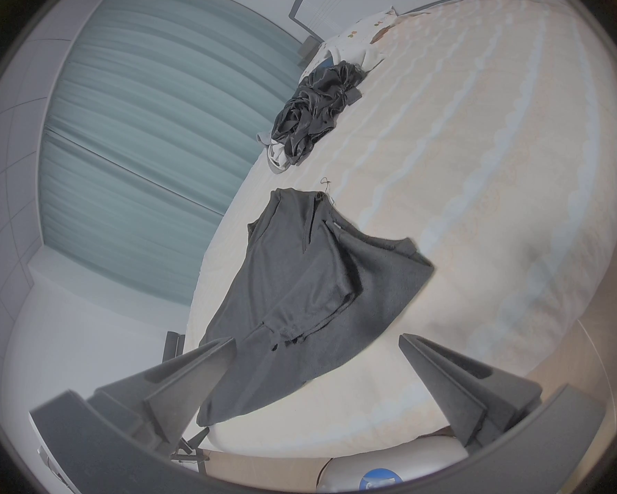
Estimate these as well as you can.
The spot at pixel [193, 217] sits 64.3 in from the camera.
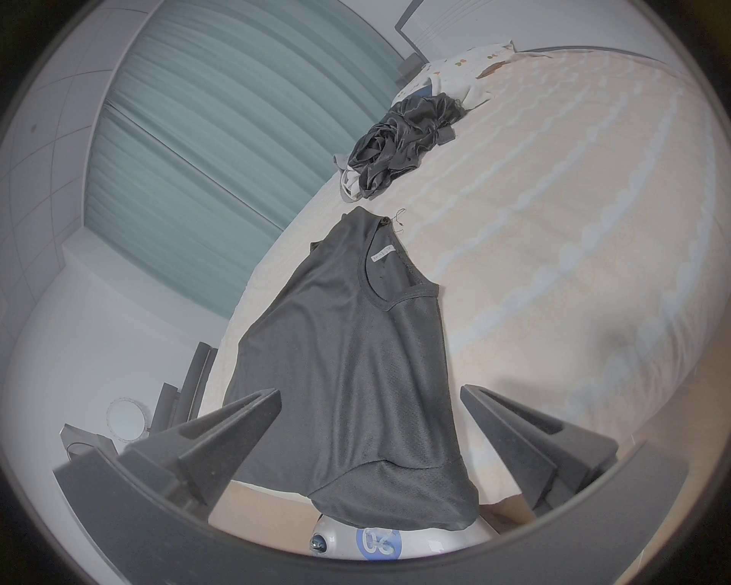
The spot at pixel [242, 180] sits 53.1 in from the camera.
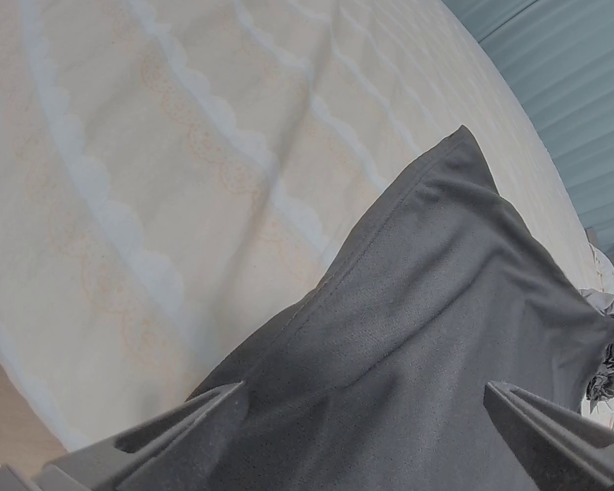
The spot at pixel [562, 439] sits 1.3 in from the camera.
